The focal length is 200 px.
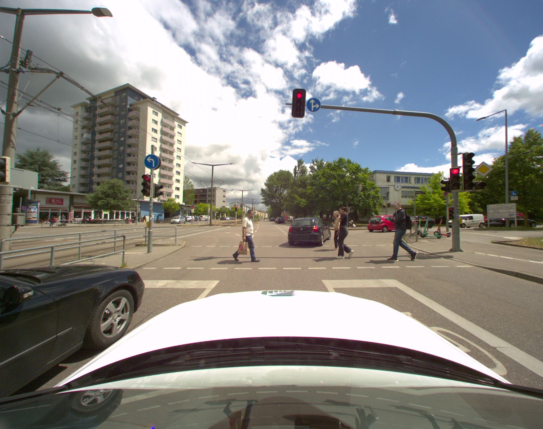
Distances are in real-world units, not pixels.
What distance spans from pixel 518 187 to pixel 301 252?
73.5ft

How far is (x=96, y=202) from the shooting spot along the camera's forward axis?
130 feet

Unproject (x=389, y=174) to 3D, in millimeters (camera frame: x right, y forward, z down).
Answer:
(22778, 40692, -7652)

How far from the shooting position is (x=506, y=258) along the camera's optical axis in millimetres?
6427

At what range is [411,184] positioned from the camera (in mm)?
41340

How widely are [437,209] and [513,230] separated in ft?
97.0

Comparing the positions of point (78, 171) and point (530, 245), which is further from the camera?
point (78, 171)

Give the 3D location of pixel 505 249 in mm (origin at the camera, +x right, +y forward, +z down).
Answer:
(9843, 8680, 1541)

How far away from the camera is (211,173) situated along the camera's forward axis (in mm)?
31905

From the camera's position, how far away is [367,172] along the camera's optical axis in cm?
3570

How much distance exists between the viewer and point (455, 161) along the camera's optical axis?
7743 mm

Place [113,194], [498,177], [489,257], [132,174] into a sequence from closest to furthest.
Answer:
[489,257] → [498,177] → [113,194] → [132,174]

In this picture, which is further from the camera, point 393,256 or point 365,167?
point 365,167

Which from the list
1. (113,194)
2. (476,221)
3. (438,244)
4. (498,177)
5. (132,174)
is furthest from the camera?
(132,174)

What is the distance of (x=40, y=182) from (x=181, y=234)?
1179 centimetres

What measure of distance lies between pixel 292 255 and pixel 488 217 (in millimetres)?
20517

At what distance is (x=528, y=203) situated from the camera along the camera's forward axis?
1728 cm

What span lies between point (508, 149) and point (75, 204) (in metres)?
68.3

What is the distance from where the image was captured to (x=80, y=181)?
67.1 meters

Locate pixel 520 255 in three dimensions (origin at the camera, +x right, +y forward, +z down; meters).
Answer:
(8.77, 7.27, 1.49)

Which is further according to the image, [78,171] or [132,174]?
[78,171]

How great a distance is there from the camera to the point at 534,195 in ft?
56.1

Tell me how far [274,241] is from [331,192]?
90.5ft
